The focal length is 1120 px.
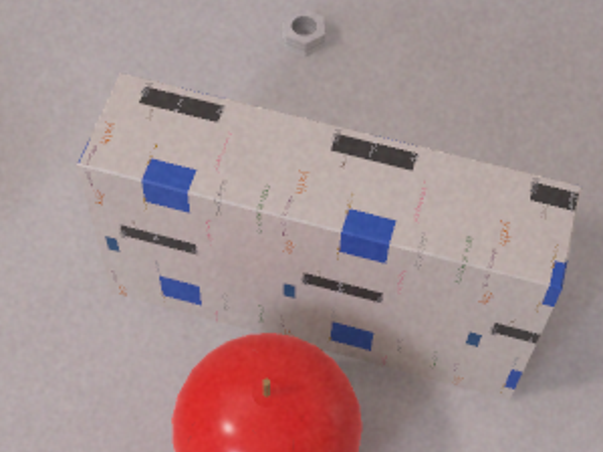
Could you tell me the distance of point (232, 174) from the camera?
0.389 meters

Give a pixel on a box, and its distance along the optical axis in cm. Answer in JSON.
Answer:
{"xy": [325, 233], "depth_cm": 38.2}

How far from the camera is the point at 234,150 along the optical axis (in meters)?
0.395

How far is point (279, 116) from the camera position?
403mm

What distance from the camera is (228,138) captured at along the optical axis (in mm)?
397

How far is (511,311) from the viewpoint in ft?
1.282

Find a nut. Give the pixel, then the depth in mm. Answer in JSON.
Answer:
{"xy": [309, 25], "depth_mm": 546}
